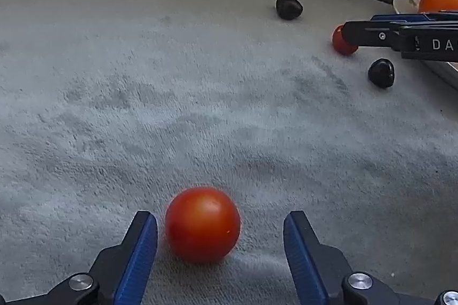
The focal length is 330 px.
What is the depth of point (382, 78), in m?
0.24
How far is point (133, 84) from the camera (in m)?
0.19
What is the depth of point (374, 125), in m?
0.21
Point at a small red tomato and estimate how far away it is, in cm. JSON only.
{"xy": [201, 219], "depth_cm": 12.0}
